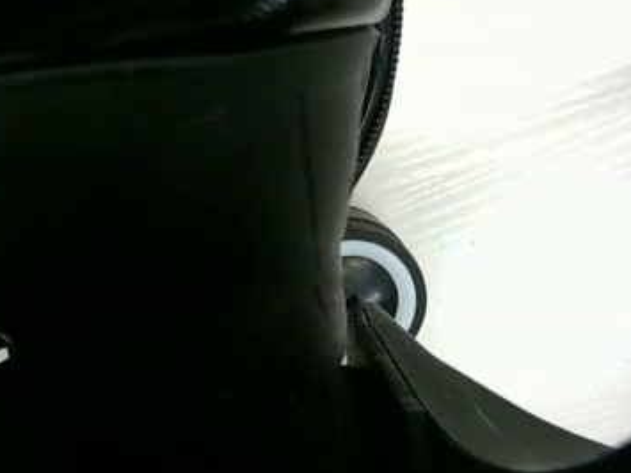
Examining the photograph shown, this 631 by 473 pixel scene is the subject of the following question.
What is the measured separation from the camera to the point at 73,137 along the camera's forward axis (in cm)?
7.4

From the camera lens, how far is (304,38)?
74 mm

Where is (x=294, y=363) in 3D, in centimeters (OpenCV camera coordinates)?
(-0.3, 1.7, 9.1)

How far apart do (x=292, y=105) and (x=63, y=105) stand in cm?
2.5

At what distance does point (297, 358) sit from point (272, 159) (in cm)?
2.8

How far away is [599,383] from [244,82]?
26.8 centimetres

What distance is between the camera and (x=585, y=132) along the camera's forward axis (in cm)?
27.3

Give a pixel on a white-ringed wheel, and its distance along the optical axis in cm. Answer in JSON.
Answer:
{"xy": [390, 272], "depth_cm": 25.1}

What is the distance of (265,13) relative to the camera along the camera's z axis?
0.07 meters

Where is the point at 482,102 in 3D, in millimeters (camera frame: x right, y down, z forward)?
(63, -51, 270)

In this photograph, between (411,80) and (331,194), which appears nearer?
(331,194)

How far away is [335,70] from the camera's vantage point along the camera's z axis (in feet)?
0.26

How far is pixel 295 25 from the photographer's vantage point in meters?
0.07

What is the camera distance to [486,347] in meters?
0.29

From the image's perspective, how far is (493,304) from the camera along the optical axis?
0.948 ft

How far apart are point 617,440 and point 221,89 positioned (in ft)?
0.17

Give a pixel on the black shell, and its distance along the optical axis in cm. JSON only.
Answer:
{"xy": [48, 155], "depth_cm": 7.5}

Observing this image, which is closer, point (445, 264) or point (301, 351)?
point (301, 351)

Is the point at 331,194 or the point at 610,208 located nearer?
the point at 331,194
